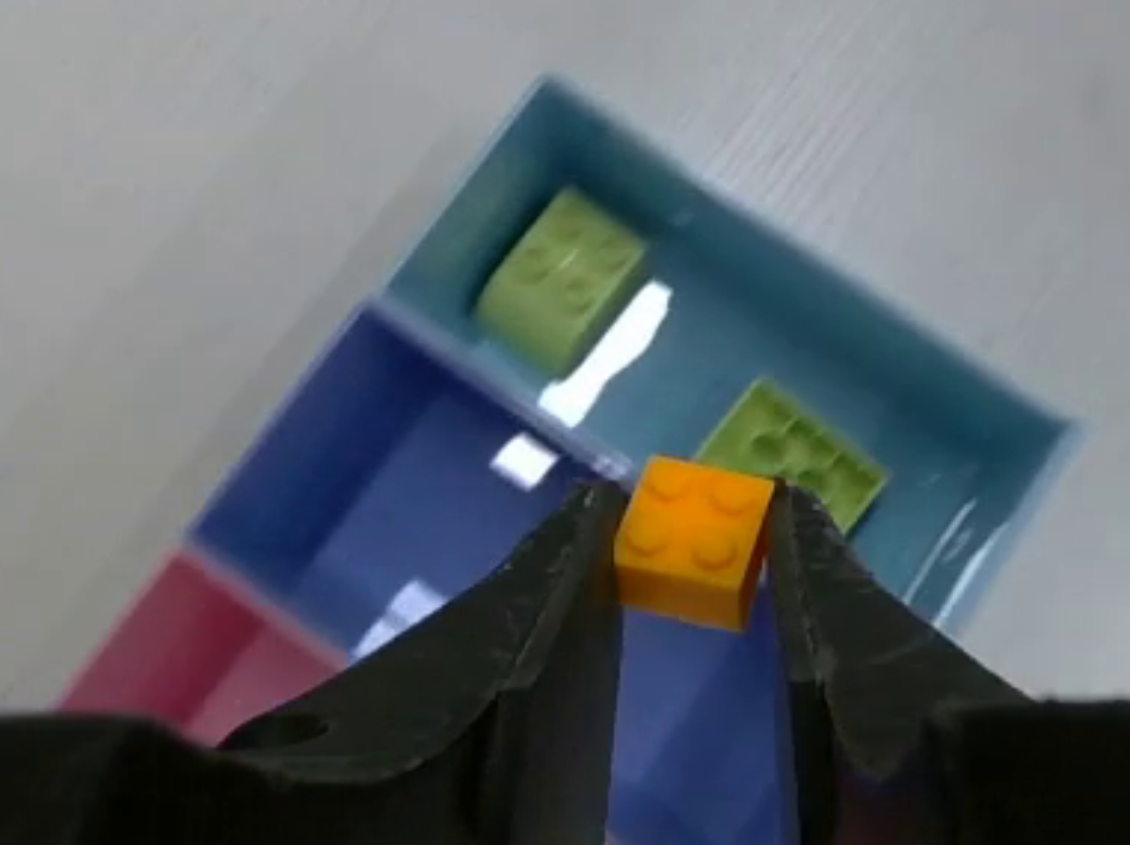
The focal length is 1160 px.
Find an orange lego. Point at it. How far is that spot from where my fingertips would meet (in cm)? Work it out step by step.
Where the fingertips would meet: at (689, 510), depth: about 14.9 cm
Orange lego: at (689, 544), depth: about 13.3 cm
Forward = object depth - fingertip depth = 13.3 - 14.9 = -1.6 cm
Right of the fingertips: about 0.1 cm
Down from the fingertips: about 0.2 cm
Distance = sqrt(forward^2 + right^2 + down^2) = sqrt((-1.6)^2 + 0.1^2 + 0.2^2) = 1.6 cm
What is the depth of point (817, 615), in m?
0.10
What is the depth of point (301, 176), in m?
0.37
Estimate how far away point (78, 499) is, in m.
0.35
